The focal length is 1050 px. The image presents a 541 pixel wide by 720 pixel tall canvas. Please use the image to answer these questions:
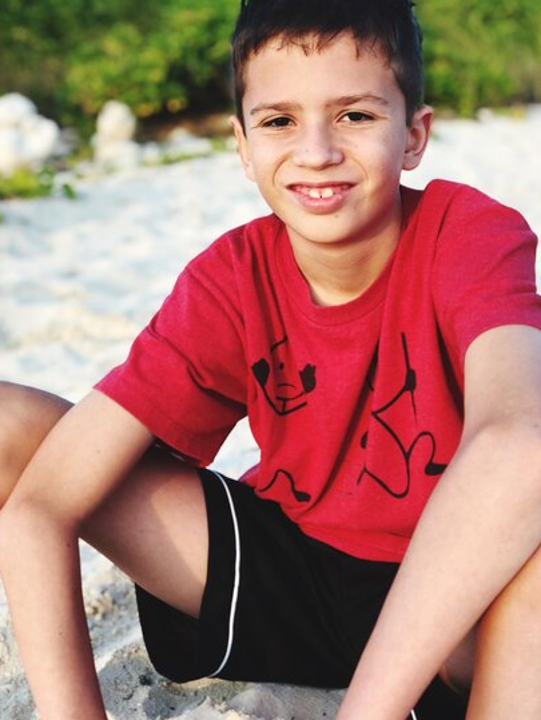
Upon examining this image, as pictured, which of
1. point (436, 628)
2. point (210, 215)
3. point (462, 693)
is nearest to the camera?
point (436, 628)

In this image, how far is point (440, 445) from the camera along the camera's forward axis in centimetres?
162

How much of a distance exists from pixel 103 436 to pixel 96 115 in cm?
725

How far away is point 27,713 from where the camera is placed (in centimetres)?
183

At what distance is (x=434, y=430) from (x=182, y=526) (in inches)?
18.1

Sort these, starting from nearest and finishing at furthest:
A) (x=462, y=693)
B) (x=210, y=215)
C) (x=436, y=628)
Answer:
(x=436, y=628) → (x=462, y=693) → (x=210, y=215)

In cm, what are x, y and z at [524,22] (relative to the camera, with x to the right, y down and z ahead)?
(265, -353, 1100)

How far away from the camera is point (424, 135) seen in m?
1.86

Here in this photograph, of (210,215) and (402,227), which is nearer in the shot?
(402,227)

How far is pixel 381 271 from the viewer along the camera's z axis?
173 cm

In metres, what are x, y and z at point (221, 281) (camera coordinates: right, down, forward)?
(-0.08, -0.13, 1.77)

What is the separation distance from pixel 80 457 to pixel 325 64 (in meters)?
0.74

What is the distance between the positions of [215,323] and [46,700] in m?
0.65

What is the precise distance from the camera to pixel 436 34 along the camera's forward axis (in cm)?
1051

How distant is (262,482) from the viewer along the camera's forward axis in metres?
1.78

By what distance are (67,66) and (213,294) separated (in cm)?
830

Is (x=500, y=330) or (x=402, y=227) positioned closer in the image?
(x=500, y=330)

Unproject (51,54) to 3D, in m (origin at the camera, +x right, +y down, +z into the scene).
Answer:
(-2.06, -2.87, 9.81)

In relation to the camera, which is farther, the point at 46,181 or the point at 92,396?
the point at 46,181

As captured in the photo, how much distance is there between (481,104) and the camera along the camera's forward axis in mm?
9347

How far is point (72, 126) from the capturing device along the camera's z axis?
27.8ft

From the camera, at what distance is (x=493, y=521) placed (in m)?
1.31

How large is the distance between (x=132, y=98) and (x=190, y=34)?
2.57 ft
